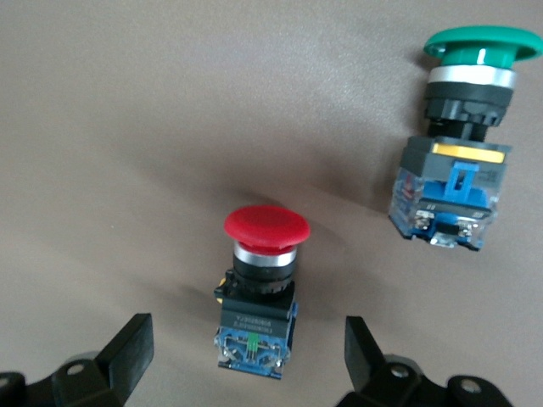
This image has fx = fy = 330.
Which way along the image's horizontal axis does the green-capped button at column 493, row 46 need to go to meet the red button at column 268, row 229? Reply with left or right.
left
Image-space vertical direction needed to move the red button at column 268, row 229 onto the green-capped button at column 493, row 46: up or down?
up
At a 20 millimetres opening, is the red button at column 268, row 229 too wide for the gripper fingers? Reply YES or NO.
YES
